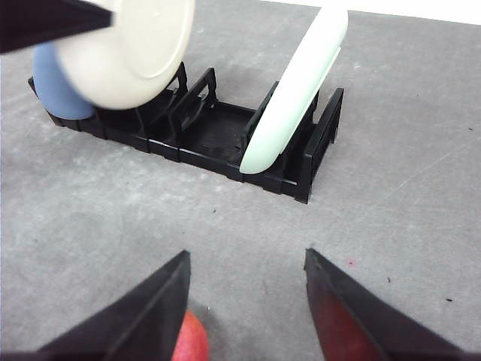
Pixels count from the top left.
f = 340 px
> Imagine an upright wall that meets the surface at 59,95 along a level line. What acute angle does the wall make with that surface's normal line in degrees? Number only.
89
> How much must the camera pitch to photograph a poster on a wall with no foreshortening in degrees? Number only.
50
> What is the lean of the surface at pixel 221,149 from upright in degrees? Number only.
89
